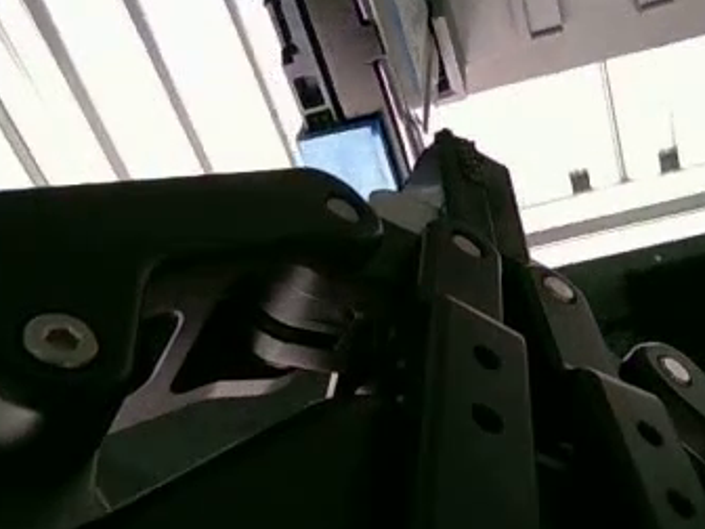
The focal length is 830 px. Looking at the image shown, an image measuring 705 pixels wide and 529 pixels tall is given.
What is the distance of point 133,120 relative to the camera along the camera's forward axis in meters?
0.371

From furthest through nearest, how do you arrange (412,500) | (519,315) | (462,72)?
(462,72)
(519,315)
(412,500)

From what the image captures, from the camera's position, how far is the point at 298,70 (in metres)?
0.190

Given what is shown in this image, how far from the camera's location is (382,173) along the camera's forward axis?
19.7 cm

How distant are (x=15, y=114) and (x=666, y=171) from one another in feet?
0.953

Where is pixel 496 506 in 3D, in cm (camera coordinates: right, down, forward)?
(1.3, 2.1, 7.3)

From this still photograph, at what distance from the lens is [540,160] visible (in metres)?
0.365

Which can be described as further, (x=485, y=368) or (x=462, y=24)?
(x=462, y=24)

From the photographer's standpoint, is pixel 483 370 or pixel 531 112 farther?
pixel 531 112

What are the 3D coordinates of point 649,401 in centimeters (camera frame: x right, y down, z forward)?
(3.6, 1.7, 10.0)

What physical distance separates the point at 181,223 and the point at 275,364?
0.076 ft

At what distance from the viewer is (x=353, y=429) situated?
0.086 meters

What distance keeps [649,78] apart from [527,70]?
0.175 ft

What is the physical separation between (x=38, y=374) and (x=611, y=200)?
0.335 metres

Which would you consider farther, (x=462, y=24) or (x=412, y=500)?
(x=462, y=24)

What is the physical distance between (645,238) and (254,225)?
0.314 metres

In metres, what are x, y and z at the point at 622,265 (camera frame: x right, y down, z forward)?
(0.443, 0.002, 1.339)

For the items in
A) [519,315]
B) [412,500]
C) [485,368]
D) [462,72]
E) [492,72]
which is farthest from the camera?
[492,72]

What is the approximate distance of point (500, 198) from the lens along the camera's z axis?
0.147 metres

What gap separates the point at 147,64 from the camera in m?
0.355

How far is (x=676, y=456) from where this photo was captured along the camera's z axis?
0.298 feet

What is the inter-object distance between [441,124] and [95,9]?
15.1 cm

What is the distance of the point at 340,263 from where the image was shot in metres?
0.110
